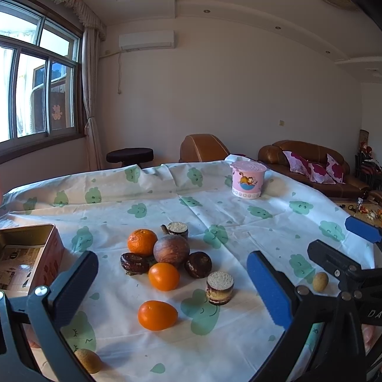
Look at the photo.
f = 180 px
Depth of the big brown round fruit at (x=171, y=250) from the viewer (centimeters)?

22

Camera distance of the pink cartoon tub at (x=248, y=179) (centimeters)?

45

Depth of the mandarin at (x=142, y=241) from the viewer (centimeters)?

24

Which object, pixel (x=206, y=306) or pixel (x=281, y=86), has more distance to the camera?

pixel (x=281, y=86)

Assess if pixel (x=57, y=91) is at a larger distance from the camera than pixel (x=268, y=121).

No.

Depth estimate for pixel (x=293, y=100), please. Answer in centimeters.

238

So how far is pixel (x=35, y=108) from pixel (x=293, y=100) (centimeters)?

352

